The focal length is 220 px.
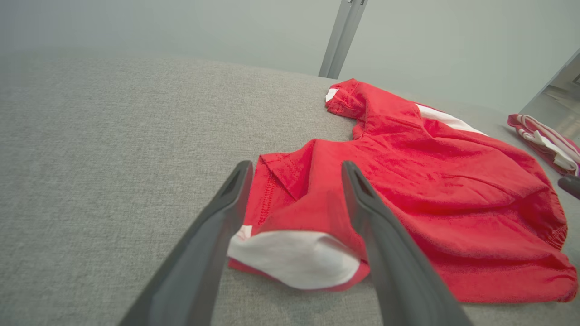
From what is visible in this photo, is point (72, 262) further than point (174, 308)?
Yes

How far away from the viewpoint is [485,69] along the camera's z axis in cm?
79.7

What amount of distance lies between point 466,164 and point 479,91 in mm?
925

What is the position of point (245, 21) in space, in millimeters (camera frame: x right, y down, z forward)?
(-112, -352, 564)

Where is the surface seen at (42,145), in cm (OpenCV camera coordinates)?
(-19.4, -0.9, 16.3)

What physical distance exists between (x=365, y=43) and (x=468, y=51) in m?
0.397

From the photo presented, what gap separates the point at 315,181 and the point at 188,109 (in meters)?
0.159

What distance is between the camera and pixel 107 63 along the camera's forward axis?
0.898 ft

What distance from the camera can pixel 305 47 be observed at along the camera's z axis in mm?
641

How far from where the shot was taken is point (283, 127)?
24.1cm

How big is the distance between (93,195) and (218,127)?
11.1 centimetres

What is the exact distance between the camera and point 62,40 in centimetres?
49.8

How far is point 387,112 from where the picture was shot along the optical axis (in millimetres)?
239

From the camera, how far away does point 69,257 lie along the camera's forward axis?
0.386ft

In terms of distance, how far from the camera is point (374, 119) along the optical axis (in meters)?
0.233

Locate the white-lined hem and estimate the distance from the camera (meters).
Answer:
(294, 258), 0.102 meters

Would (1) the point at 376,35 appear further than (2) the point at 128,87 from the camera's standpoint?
Yes

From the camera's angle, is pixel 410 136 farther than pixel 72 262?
Yes
